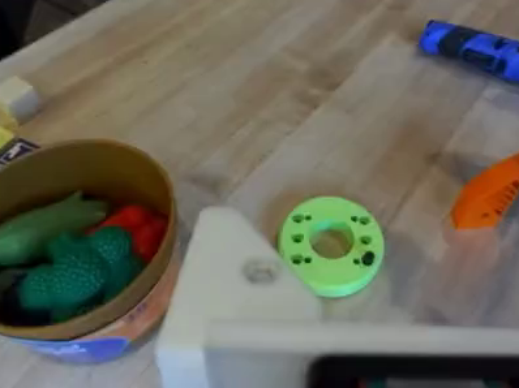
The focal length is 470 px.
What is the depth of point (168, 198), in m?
0.338
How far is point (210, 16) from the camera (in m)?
0.613
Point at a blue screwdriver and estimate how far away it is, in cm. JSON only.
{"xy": [507, 56], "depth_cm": 54.9}
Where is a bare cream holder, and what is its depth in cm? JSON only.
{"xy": [234, 297], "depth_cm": 10.1}
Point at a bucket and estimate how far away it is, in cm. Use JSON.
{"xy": [51, 244], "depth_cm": 30.9}
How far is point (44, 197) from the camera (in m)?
0.361
